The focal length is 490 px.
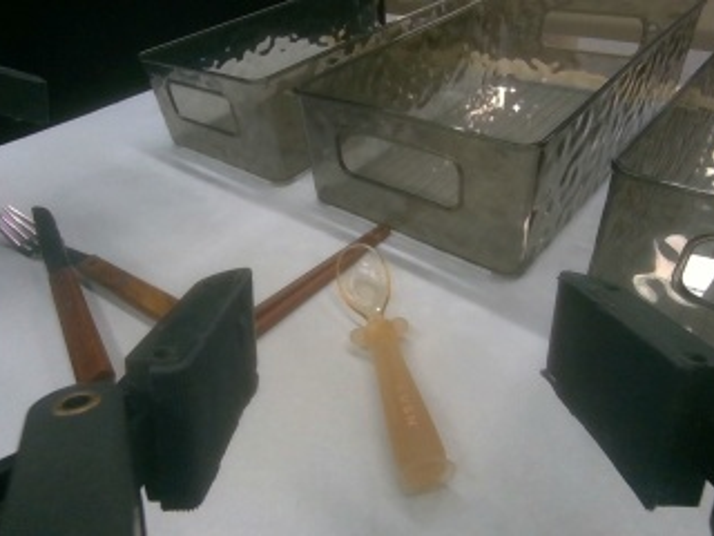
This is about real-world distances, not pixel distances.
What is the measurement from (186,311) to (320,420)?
135mm

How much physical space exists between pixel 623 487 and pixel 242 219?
0.26 m

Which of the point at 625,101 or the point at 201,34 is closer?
the point at 625,101

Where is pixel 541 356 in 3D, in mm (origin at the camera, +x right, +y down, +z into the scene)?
(82, 39, 215)

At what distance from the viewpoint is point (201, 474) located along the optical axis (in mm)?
69

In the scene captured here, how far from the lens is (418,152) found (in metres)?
0.26

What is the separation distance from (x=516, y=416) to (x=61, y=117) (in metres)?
0.56

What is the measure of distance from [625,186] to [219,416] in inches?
6.74

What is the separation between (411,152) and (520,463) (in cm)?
16.1

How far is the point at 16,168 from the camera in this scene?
1.388 feet

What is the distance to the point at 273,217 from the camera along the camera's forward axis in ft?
1.06

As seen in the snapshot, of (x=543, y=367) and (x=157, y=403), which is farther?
(x=543, y=367)

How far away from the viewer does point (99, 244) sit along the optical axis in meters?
0.32

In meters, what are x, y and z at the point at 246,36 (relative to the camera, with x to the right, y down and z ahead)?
(-0.103, -0.215, 0.450)

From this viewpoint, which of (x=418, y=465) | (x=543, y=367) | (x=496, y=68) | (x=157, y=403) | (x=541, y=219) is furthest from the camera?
(x=496, y=68)

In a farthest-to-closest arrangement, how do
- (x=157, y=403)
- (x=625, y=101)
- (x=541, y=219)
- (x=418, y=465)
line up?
(x=625, y=101)
(x=541, y=219)
(x=418, y=465)
(x=157, y=403)

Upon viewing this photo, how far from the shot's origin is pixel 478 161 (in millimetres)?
221

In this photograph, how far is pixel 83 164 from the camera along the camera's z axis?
41.5 cm

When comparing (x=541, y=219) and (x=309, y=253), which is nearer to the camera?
(x=541, y=219)

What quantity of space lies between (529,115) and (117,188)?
1.092 feet

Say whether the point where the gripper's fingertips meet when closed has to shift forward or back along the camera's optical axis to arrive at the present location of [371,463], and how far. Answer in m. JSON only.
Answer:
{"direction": "forward", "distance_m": 0.072}

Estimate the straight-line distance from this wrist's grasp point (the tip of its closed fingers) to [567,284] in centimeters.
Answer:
3.7

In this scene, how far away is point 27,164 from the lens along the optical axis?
42.6cm

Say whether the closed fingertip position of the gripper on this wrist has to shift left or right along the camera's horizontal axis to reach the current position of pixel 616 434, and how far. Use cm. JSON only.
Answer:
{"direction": "right", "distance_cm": 3.3}

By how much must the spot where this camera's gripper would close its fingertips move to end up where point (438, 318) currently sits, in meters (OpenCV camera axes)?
(0.031, 0.018, 0.126)

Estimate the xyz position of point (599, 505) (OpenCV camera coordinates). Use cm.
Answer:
(8.3, 8.1, 16.4)

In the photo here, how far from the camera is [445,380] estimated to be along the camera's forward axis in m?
0.21
